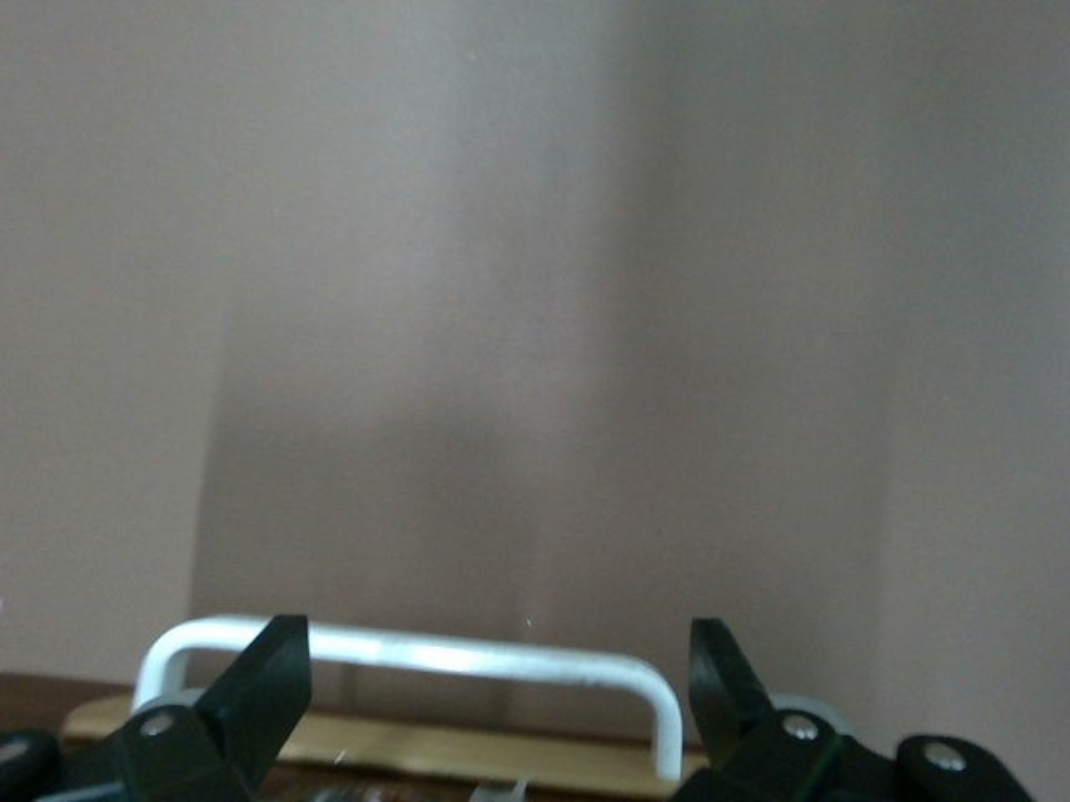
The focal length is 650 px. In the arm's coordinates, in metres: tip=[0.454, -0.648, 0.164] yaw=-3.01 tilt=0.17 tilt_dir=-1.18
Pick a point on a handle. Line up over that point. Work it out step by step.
Handle: at (437, 654)
Going straight down, the gripper lands at: (536, 553)
Offset right in the picture ≈ -0.026 m
Offset up in the picture ≈ -0.014 m
Picture right, in the arm's axes = (cos(yaw), sin(yaw)) = (cos(-3.01), sin(-3.01)) = (-0.991, -0.131)
Picture up, in the arm's axes = (-sin(yaw), cos(yaw)) = (0.131, -0.991)
Move = offset right × picture right + offset up × picture up = -0.026 × (-0.991, -0.131) + (-0.014) × (0.131, -0.991) = (0.024, 0.017) m
Target = tip + move = (0.454, -0.648) + (0.024, 0.017) = (0.478, -0.631) m
Distance to move = √(0.024² + 0.017²) = 0.029 m
Lined up before moving (within 0.02 m)? 0.029 ≥ 0.02, so no
